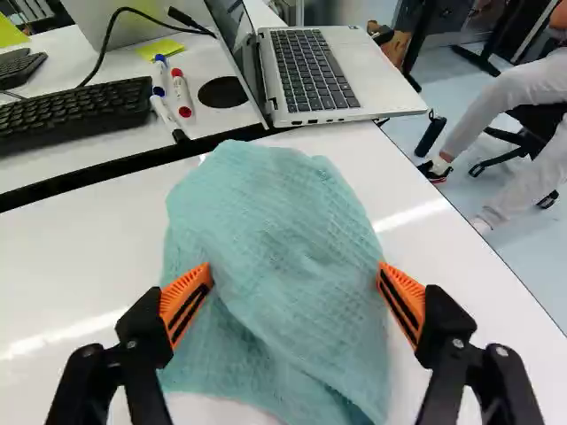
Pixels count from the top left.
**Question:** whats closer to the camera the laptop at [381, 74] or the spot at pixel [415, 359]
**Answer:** The spot at pixel [415, 359] is closest.

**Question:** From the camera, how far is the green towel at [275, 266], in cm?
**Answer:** Roughly 16.4 centimetres.

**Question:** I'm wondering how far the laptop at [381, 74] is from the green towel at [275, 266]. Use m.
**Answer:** Around 0.363 metres.

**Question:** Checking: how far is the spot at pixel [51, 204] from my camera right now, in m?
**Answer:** Approximately 0.240 metres.

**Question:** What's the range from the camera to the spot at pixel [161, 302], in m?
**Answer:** Its depth is about 0.125 metres.

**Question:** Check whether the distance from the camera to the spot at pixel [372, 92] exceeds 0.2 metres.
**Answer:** Yes

